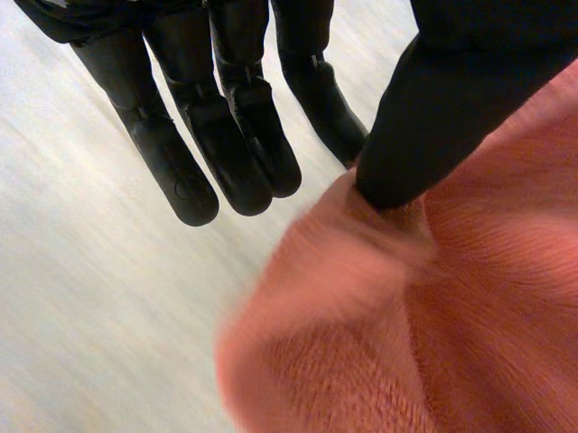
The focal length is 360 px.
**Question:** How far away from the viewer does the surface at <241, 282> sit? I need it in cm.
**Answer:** Around 53.1 centimeters.

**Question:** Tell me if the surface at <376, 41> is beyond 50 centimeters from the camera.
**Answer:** Yes.

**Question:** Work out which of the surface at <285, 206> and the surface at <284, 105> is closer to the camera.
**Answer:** The surface at <285, 206>.

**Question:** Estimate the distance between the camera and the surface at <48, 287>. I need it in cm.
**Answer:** Around 48.4 centimeters.

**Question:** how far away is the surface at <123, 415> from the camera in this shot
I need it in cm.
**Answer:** Around 42.7 centimeters.

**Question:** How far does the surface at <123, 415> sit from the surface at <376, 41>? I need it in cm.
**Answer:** Around 86.9 centimeters.

